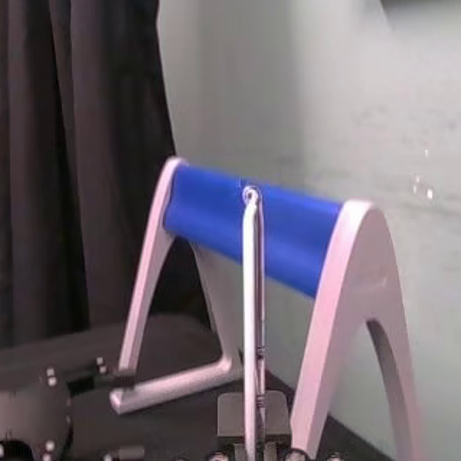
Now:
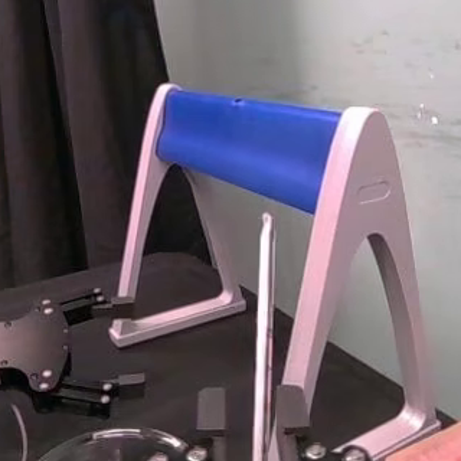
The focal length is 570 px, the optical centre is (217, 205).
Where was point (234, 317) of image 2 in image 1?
[232, 385]
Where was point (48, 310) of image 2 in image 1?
[52, 381]
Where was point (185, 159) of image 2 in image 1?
[190, 233]
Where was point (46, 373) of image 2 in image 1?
[49, 445]
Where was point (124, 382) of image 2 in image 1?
[124, 456]
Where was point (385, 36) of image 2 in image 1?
[383, 112]
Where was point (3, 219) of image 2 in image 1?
[5, 274]
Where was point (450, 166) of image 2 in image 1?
[445, 239]
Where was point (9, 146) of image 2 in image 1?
[16, 202]
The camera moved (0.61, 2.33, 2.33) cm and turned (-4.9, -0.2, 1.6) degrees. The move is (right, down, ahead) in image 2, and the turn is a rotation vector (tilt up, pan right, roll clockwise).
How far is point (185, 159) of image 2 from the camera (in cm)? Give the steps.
Same point in image 1: (190, 233)
Lens distortion: small
Corrected for the turn = (190, 233) rotated by (4.9, 0.2, -1.6) degrees = (192, 185)
Shift in y = 185 − 159 = 26 px
Pixels from centre = 185 − 205 = -20 px
Depth = (focal length × move down − pixels from centre × move ahead) / shift = (570 × 2.33 − (-20) × 2.33) / 26 = (1328.1 − (-46.6)) / 26 = 1374.7 / 26 = 52.9 cm
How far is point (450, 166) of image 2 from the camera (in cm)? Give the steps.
Same point in image 1: (445, 239)
Lens distortion: small
Corrected for the turn = (445, 239) rotated by (4.9, 0.2, -1.6) degrees = (447, 184)
Shift in y = 184 − 166 = 18 px
Pixels from centre = 184 − 205 = -21 px
Depth = (focal length × move down − pixels from centre × move ahead) / shift = (570 × 2.33 − (-21) × 2.33) / 18 = (1328.1 − (-48.93)) / 18 = 1377.03 / 18 = 76.5 cm
